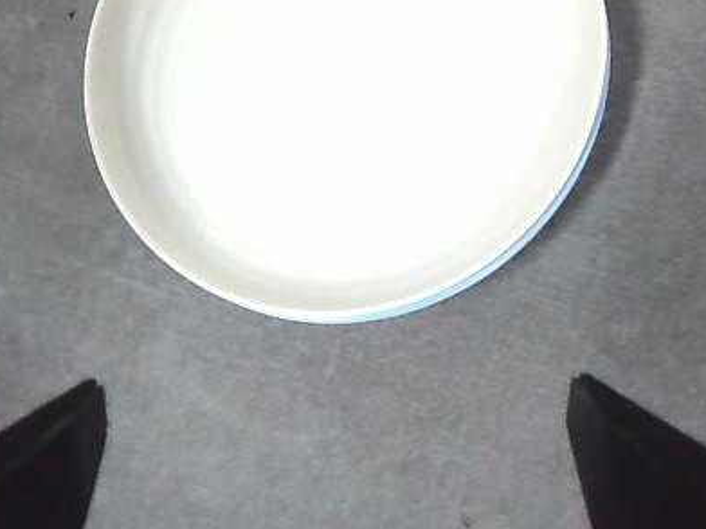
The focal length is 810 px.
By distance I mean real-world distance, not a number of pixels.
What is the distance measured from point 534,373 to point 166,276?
0.156 metres

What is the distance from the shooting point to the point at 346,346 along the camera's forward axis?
1.054 feet

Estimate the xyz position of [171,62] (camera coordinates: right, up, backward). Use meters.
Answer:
(-0.079, 0.089, -0.349)

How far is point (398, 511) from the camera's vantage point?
30.5 cm

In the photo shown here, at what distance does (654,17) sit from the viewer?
315 mm

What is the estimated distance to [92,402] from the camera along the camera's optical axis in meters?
0.118

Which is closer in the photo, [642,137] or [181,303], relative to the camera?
[642,137]

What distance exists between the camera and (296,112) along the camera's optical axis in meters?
0.335

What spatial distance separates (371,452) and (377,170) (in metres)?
0.109

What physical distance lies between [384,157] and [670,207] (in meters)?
0.109

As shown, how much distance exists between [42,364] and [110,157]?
0.094m

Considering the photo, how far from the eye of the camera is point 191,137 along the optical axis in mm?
340

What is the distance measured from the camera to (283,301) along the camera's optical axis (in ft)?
1.000

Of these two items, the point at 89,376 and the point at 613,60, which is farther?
the point at 89,376

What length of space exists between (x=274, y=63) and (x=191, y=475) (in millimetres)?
172

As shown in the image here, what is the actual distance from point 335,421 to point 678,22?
203 millimetres

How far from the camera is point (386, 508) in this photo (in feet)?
1.003

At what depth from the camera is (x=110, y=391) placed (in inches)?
13.39

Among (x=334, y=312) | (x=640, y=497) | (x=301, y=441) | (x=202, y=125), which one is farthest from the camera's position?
(x=202, y=125)

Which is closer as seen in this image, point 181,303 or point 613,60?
point 613,60

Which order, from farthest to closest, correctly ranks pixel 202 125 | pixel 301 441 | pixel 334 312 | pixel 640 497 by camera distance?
pixel 202 125 → pixel 301 441 → pixel 334 312 → pixel 640 497

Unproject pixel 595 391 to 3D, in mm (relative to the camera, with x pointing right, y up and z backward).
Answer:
(34, -18, -116)

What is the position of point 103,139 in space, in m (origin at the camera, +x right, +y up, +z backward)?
(-0.106, 0.053, -0.339)
